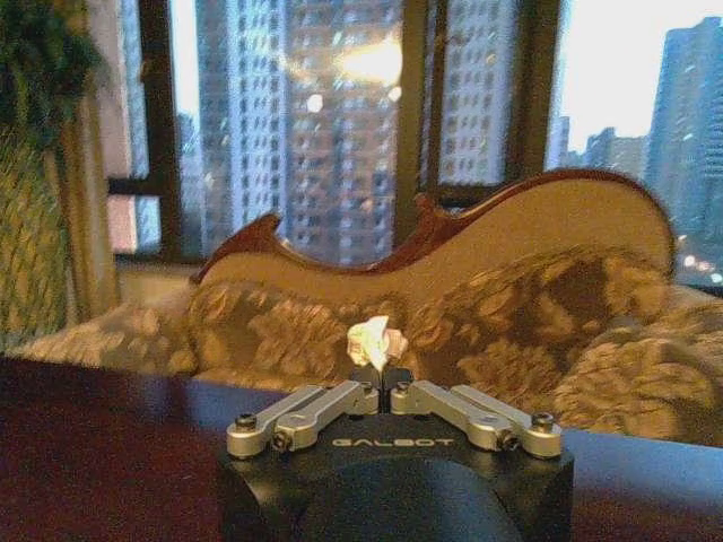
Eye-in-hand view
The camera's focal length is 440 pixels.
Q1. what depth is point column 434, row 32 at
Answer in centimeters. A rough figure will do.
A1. 176

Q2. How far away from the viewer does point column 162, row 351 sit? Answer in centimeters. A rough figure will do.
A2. 120

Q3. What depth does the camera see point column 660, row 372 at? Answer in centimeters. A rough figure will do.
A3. 77

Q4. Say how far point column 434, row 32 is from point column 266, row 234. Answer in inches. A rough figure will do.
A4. 42

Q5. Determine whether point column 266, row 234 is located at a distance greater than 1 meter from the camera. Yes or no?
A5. Yes.

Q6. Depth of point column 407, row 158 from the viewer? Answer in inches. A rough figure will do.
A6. 80

